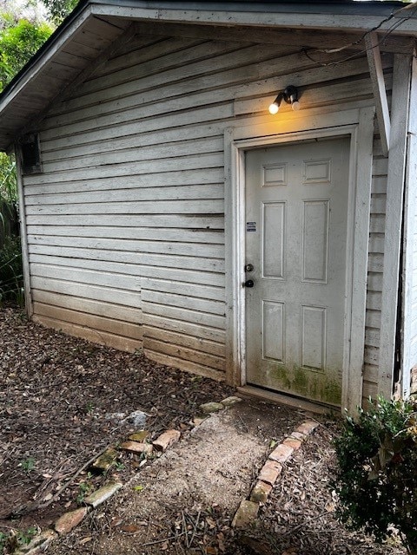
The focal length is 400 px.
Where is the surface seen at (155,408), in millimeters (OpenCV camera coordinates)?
(-459, 1131, 3451)

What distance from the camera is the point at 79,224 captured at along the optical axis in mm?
5219

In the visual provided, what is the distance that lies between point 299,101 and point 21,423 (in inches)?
133

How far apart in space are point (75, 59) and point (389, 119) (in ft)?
11.7

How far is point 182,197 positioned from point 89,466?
249 centimetres

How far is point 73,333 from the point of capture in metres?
5.54

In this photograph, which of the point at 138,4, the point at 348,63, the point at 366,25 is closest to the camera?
the point at 366,25

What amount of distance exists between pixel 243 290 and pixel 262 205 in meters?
0.77

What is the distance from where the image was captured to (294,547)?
6.29ft

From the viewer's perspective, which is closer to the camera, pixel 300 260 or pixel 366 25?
pixel 366 25

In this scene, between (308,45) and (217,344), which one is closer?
(308,45)

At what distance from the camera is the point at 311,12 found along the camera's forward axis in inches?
94.0

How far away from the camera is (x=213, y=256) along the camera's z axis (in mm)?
3770

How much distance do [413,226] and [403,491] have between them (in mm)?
1774

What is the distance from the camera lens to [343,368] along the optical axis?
301 centimetres

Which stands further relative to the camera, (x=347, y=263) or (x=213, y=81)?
(x=213, y=81)

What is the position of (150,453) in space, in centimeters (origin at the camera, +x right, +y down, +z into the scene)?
(-40, 122, 277)

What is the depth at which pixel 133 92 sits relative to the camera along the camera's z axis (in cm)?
425

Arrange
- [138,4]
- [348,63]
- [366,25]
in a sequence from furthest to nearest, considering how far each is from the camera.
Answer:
[138,4]
[348,63]
[366,25]

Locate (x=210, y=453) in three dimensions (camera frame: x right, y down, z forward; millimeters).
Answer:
(15, 1206, 2754)

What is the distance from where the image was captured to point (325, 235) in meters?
3.10

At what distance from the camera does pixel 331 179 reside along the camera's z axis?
118 inches

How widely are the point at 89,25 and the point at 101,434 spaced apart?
3807 mm
